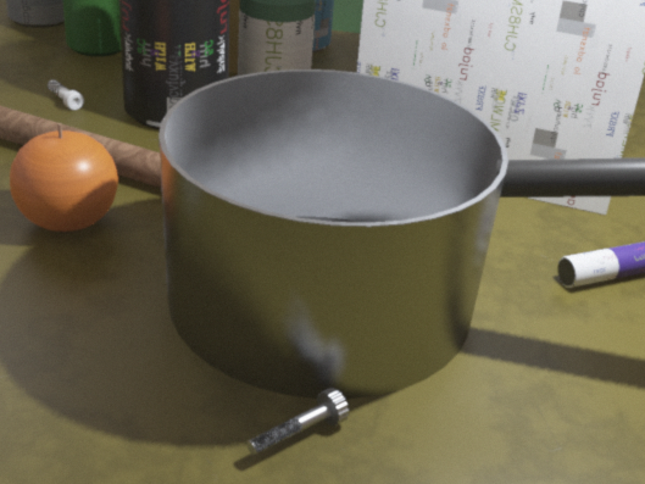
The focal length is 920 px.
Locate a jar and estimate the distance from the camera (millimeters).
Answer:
[171,24], 725 millimeters

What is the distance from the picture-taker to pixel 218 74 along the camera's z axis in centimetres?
77.1

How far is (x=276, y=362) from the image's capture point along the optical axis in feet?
1.645

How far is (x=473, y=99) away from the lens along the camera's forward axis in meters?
0.698

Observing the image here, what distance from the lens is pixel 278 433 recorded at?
1.540ft

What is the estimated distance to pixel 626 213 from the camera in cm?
71.5

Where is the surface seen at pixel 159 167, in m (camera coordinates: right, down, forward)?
(-0.120, -0.055, 0.680)

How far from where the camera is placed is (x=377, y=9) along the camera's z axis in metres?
0.688

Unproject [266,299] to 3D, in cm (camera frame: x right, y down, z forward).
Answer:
(-2.9, 3.0, 48.0)

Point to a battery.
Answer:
(607, 263)

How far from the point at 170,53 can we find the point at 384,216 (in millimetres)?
227

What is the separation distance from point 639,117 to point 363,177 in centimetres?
36.6

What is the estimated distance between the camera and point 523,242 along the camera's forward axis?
2.194 ft

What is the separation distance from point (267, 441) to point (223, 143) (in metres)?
0.222

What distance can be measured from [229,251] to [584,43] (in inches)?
12.90

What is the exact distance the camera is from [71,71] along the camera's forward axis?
872mm

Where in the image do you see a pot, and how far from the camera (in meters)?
[350, 277], 0.466 meters

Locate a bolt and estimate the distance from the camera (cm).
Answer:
(324, 410), 48.6 cm
